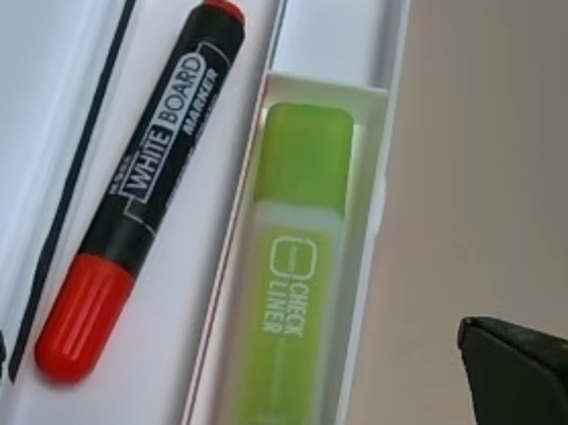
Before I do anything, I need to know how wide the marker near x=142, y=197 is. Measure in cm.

1.6 centimeters

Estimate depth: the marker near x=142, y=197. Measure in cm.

21.3 centimeters

